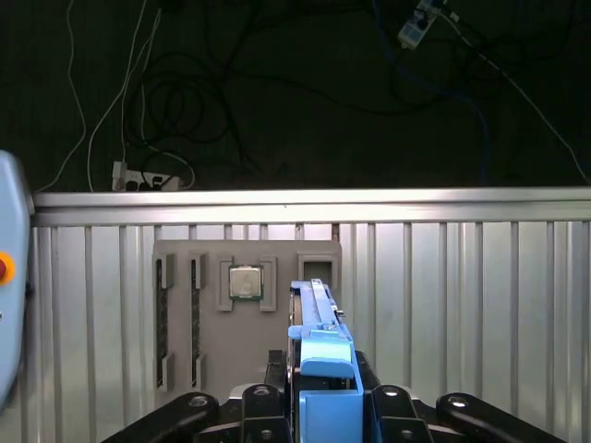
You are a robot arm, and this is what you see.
width of the processor chip in scene - 3.3 centimeters
